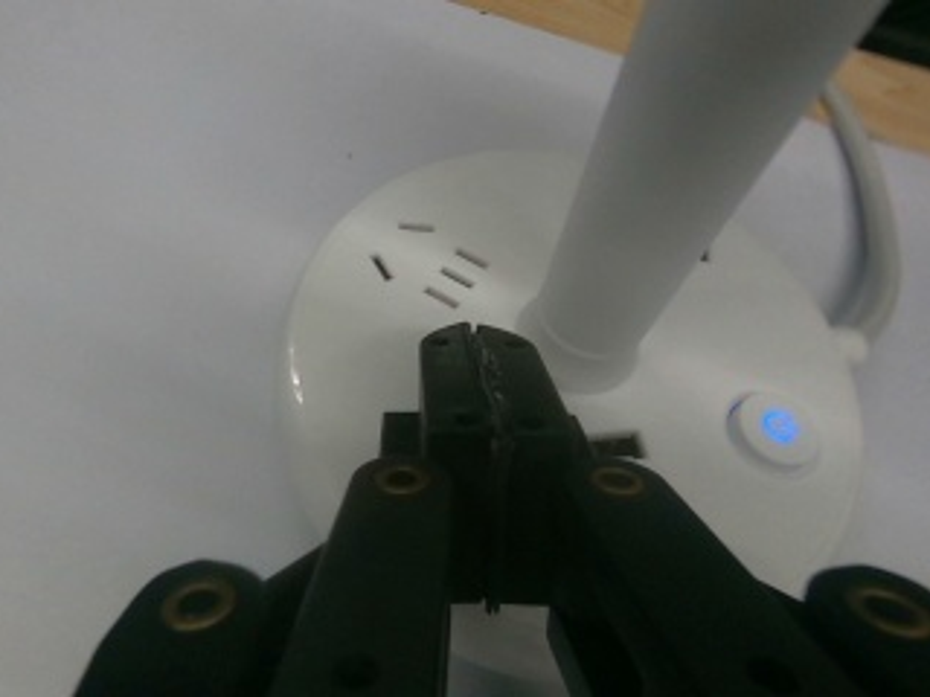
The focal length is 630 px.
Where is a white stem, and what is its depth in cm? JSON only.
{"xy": [693, 161], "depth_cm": 7.8}
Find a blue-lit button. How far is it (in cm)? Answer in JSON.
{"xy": [777, 425], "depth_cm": 11.9}
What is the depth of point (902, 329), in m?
0.177
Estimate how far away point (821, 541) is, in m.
0.110
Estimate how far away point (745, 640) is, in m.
0.049
